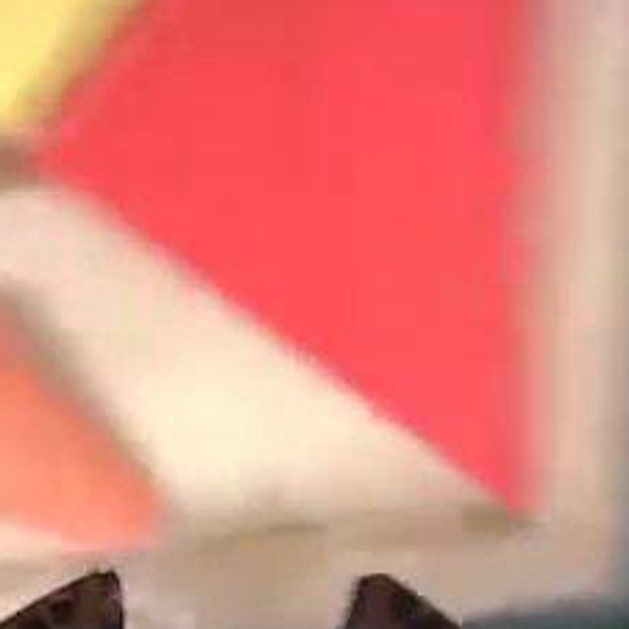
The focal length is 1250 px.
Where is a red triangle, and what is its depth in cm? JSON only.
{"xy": [301, 112], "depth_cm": 12.1}
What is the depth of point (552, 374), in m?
0.136
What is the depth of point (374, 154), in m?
0.124
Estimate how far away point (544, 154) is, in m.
0.125
